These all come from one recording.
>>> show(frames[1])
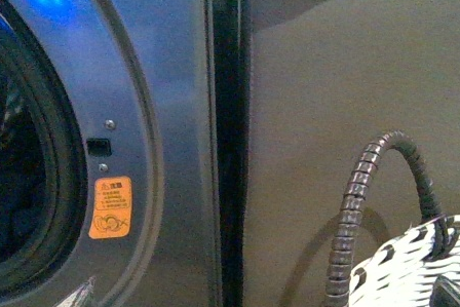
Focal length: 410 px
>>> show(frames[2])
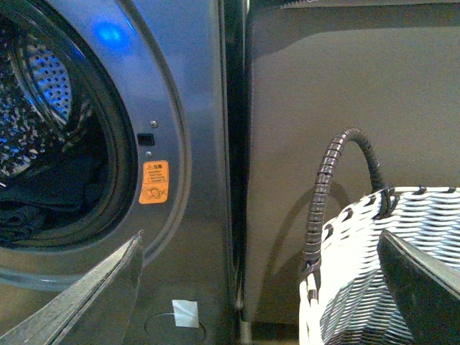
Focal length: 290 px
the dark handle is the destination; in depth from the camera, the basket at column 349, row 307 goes closer
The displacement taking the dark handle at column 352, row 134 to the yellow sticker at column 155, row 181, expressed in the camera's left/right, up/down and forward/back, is 18.8 cm left, 4.0 cm down and 11.4 cm forward.
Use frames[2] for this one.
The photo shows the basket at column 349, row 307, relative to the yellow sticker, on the right.
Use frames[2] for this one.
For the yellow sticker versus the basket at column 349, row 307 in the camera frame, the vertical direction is up.
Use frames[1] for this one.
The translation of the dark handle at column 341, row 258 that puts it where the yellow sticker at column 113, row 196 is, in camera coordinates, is 14.7 cm left, 3.1 cm up and 13.9 cm forward.
